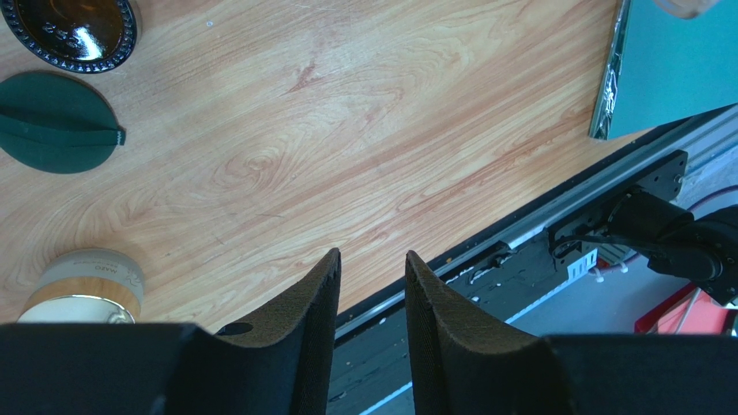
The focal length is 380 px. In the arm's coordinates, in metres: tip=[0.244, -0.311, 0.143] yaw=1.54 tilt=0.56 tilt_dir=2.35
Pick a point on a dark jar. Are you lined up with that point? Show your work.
Dark jar: pixel (74, 30)
Going straight down, the gripper lands at: (296, 155)
Gap right in the image ~ -0.098 m
Gap up in the image ~ 0.081 m
Image right, in the arm's axes = (cos(yaw), sin(yaw)) = (cos(1.54), sin(1.54)) = (0.031, 1.000)
Image up, in the arm's axes = (-sin(yaw), cos(yaw)) = (-1.000, 0.031)
Move = gap right * image right + gap up * image up = -0.098 * (0.031, 1.000) + 0.081 * (-1.000, 0.031) = (-0.084, -0.095) m
Target = tip + move = (0.244, -0.311) + (-0.084, -0.095) = (0.160, -0.406) m
Length of the move = sqrt((-0.084)**2 + (-0.095)**2) = 0.127 m
Lined up (within 0.02 m)? 0.127 >= 0.02, so no
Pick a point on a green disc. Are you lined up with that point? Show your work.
Green disc: pixel (57, 121)
Going straight down, the gripper lands at: (296, 155)
Gap right in the image ~ -0.124 m
Gap up in the image ~ 0.038 m
Image right, in the arm's axes = (cos(yaw), sin(yaw)) = (cos(1.54), sin(1.54)) = (0.031, 1.000)
Image up, in the arm's axes = (-sin(yaw), cos(yaw)) = (-1.000, 0.031)
Move = gap right * image right + gap up * image up = -0.124 * (0.031, 1.000) + 0.038 * (-1.000, 0.031) = (-0.042, -0.123) m
Target = tip + move = (0.244, -0.311) + (-0.042, -0.123) = (0.202, -0.434) m
Length of the move = sqrt((-0.042)**2 + (-0.123)**2) = 0.130 m
Lined up (within 0.02 m)? 0.130 >= 0.02, so no
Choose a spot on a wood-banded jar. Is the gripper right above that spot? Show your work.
Wood-banded jar: pixel (82, 290)
Going straight down, the gripper lands at: (296, 155)
Gap right in the image ~ -0.133 m
Gap up in the image ~ -0.047 m
Image right, in the arm's axes = (cos(yaw), sin(yaw)) = (cos(1.54), sin(1.54)) = (0.031, 1.000)
Image up, in the arm's axes = (-sin(yaw), cos(yaw)) = (-1.000, 0.031)
Move = gap right * image right + gap up * image up = -0.133 * (0.031, 1.000) + (-0.047) * (-1.000, 0.031) = (0.043, -0.134) m
Target = tip + move = (0.244, -0.311) + (0.043, -0.134) = (0.287, -0.445) m
Length of the move = sqrt(0.043**2 + (-0.134)**2) = 0.141 m
Lined up (within 0.02 m)? 0.141 >= 0.02, so no
